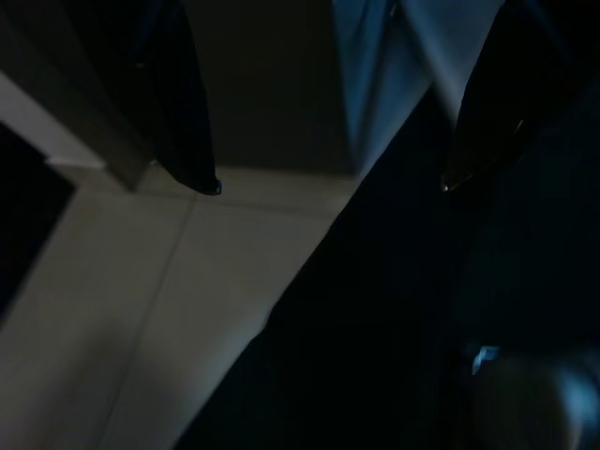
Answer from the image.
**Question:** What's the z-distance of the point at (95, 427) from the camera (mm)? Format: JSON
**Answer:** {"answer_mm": 822}

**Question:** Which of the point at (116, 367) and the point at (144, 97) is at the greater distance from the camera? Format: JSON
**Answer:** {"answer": "point at (116, 367)"}

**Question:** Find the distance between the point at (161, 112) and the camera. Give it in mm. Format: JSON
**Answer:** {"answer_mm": 74}

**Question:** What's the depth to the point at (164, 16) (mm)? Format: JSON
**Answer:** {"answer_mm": 67}

